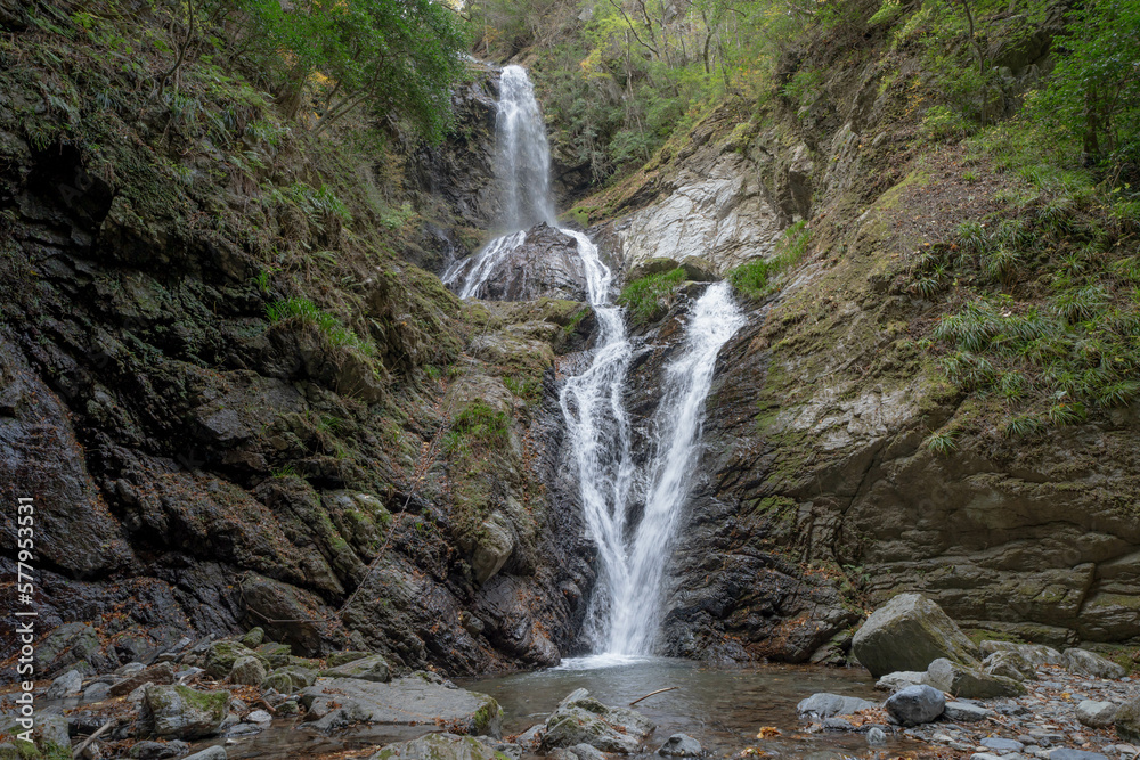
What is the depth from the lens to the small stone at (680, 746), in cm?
375.2
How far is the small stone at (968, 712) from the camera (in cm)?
396.1
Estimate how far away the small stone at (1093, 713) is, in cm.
370.3
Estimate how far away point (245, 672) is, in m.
4.520
